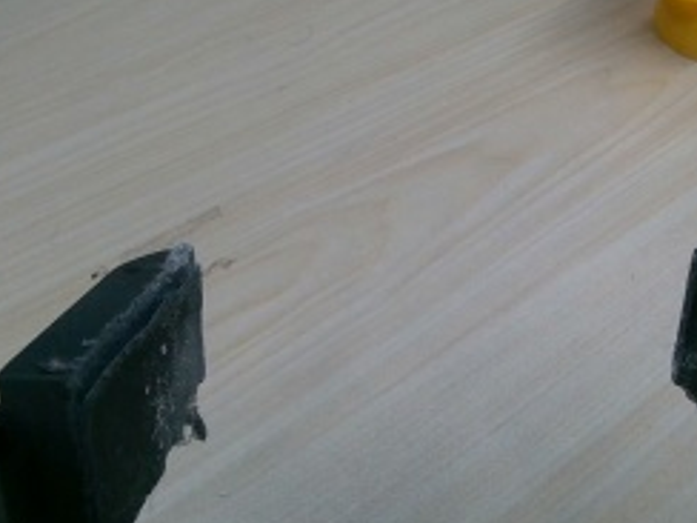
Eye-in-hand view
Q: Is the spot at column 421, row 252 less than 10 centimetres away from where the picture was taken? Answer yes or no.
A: No.
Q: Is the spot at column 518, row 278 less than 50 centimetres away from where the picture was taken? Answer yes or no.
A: Yes.
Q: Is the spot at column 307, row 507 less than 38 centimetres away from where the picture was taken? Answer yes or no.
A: Yes.
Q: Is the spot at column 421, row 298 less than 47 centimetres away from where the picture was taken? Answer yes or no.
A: Yes.
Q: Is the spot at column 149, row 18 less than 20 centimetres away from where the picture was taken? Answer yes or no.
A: No.
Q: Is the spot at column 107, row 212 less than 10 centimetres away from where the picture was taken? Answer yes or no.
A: No.
